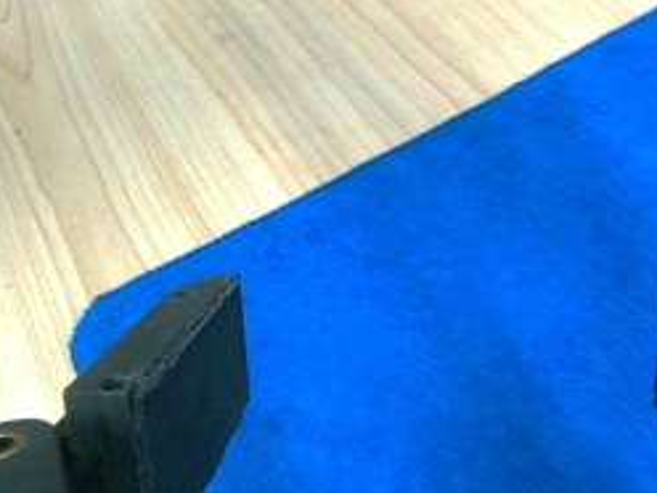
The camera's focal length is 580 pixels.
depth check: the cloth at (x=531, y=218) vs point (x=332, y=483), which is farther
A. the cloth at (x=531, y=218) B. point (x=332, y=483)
A
